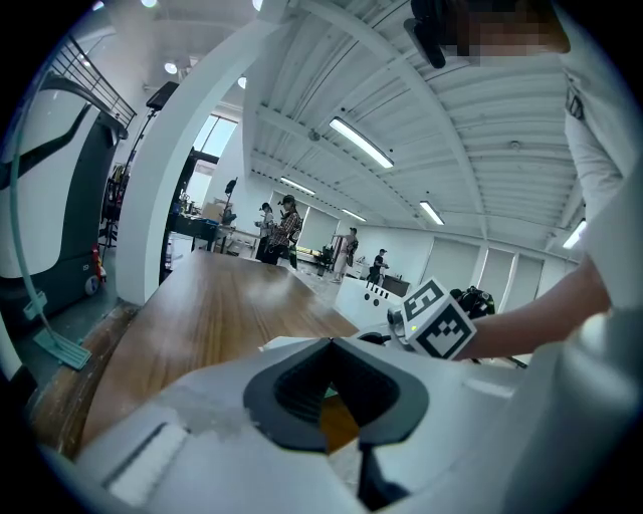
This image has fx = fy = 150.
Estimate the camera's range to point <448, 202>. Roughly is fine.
Somewhere near 275cm.

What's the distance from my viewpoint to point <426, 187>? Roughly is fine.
Approximately 265cm.

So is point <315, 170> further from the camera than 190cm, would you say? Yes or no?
yes

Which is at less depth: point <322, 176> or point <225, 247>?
Point <225, 247> is nearer the lens.

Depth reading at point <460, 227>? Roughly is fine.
About 343cm.

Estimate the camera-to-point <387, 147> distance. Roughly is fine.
Approximately 205cm.

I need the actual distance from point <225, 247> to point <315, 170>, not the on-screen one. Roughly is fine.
Approximately 304cm.

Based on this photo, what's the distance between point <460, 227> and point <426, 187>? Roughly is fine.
My estimate is 200cm.

